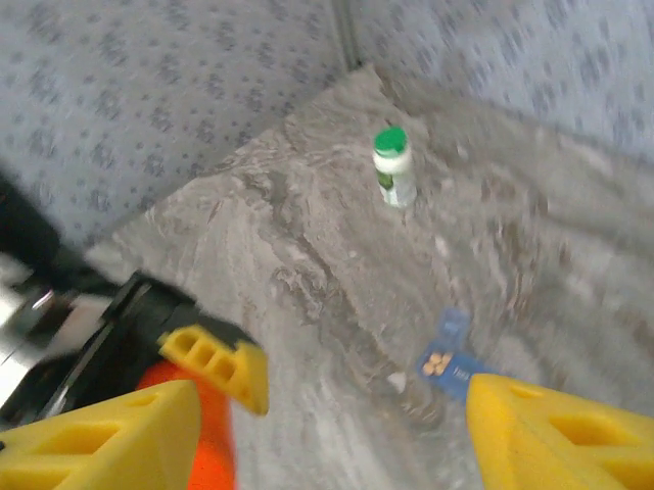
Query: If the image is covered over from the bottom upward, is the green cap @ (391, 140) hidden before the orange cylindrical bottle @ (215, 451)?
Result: no
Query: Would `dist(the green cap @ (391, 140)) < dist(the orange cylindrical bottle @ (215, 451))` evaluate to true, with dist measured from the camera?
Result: no
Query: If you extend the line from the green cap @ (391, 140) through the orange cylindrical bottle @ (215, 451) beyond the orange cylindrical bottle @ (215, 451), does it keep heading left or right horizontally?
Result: left
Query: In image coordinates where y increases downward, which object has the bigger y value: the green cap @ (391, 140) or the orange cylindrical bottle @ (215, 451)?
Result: the orange cylindrical bottle
